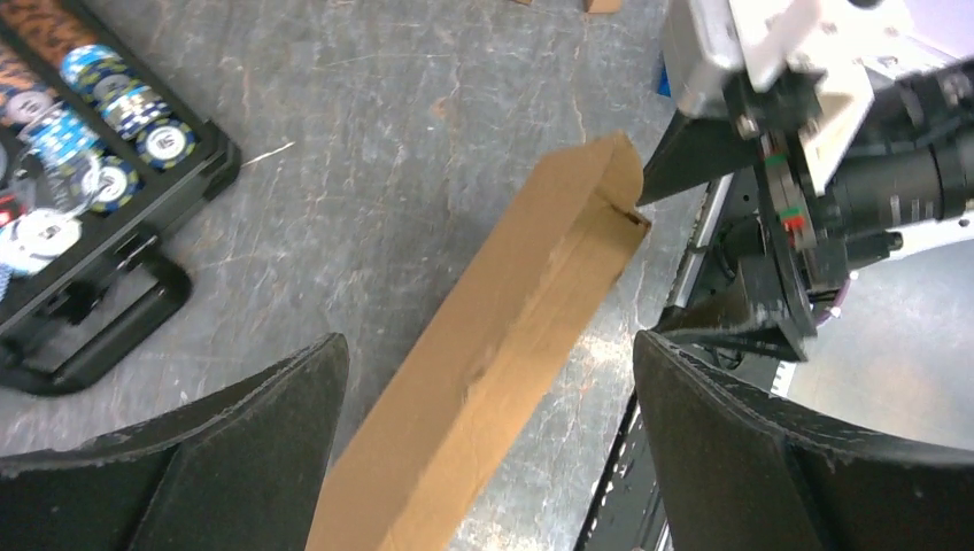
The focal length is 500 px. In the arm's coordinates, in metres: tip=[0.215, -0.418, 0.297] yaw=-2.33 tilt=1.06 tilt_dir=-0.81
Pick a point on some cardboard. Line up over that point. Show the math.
Cardboard: pixel (448, 418)
Spot straight below the gripper: (473, 348)
Offset right in the image ≈ -0.011 m
Offset up in the image ≈ -0.032 m
Image right, in the arm's axes = (cos(yaw), sin(yaw)) = (cos(-2.33), sin(-2.33)) = (-0.688, -0.725)
Image up, in the arm's axes = (-sin(yaw), cos(yaw)) = (0.725, -0.688)
Move = offset right × image right + offset up × image up = -0.011 × (-0.688, -0.725) + (-0.032) × (0.725, -0.688) = (-0.016, 0.030) m
Goal = tip + move = (0.215, -0.418) + (-0.016, 0.030) = (0.199, -0.388) m
Distance to move = √((-0.016)² + 0.030²) = 0.034 m
Lined up to begin with (within 0.02 m)? 0.034 ≥ 0.02, so no
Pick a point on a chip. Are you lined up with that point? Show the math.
Chip: pixel (167, 138)
Spot straight below the gripper: (473, 348)
Offset right in the image ≈ -0.228 m
Offset up in the image ≈ 0.166 m
Image right, in the arm's axes = (cos(yaw), sin(yaw)) = (cos(-2.33), sin(-2.33)) = (-0.688, -0.725)
Image up, in the arm's axes = (-sin(yaw), cos(yaw)) = (0.725, -0.688)
Move = offset right × image right + offset up × image up = -0.228 × (-0.688, -0.725) + 0.166 × (0.725, -0.688) = (0.277, 0.051) m
Goal = tip + move = (0.215, -0.418) + (0.277, 0.051) = (0.492, -0.367) m
Distance to move = √(0.277² + 0.051²) = 0.282 m
Lined up (within 0.02 m)? 0.282 ≥ 0.02, so no
